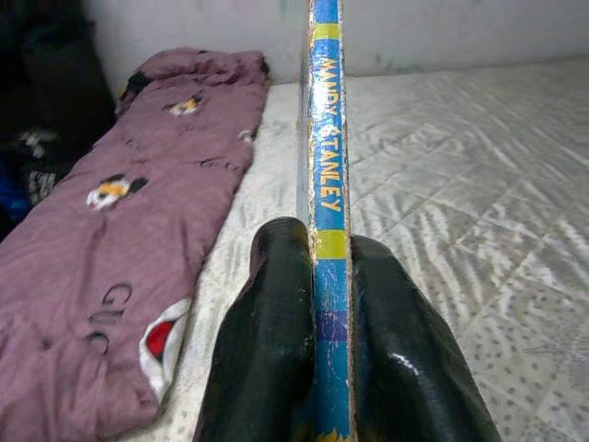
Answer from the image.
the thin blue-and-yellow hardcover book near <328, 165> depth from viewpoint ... 8.9 cm
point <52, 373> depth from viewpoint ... 40.5 cm
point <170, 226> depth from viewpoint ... 64.6 cm
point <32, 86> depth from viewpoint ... 100.2 cm
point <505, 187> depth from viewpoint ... 70.3 cm
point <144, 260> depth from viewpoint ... 58.5 cm
